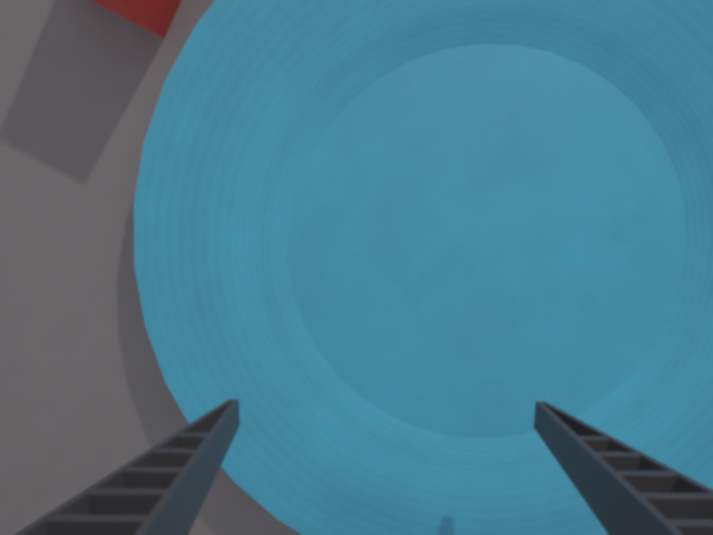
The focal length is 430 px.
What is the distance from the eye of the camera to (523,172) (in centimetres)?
16.4

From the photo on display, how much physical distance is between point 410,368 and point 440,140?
0.091 meters

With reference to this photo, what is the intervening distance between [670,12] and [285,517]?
235 millimetres

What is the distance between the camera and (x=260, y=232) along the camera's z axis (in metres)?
0.167

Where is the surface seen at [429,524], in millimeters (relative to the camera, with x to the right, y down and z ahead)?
(29, 103, 171)

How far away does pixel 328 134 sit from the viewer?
0.544 ft

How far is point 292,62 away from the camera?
0.157m

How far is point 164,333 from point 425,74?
141 mm

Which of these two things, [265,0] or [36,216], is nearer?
[265,0]

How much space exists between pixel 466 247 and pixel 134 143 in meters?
0.140

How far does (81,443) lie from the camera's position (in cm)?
18.6

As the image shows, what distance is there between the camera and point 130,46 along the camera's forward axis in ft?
0.555

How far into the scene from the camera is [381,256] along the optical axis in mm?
170

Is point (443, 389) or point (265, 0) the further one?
point (443, 389)

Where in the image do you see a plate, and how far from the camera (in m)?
[435,250], 0.169 m

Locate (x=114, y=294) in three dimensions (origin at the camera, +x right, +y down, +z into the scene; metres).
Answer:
(-0.102, 0.011, 0.179)

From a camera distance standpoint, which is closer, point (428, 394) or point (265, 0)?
point (265, 0)

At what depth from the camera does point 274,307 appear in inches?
6.71
